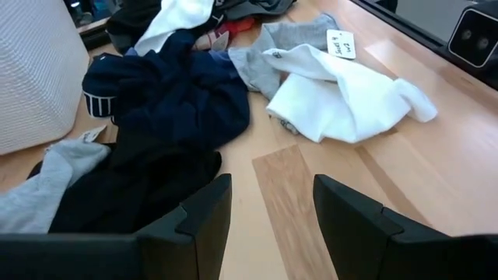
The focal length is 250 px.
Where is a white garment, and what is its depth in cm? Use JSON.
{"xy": [345, 92], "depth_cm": 21.4}
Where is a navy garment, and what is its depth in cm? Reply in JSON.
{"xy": [177, 96], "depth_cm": 26.2}
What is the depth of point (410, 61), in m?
0.279
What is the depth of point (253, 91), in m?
0.308
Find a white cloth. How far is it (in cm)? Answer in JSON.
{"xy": [29, 202], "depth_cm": 19.3}
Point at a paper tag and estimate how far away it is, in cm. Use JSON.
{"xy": [339, 38], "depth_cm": 32.2}
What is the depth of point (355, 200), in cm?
7.8
